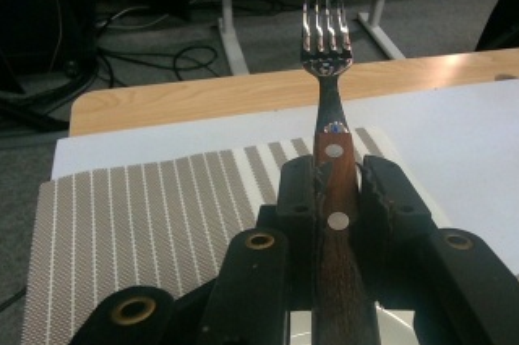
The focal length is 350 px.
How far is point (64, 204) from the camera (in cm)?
26.2
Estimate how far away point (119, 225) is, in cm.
25.6
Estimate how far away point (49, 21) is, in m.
1.096
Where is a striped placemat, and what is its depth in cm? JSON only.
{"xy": [138, 222], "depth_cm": 26.0}
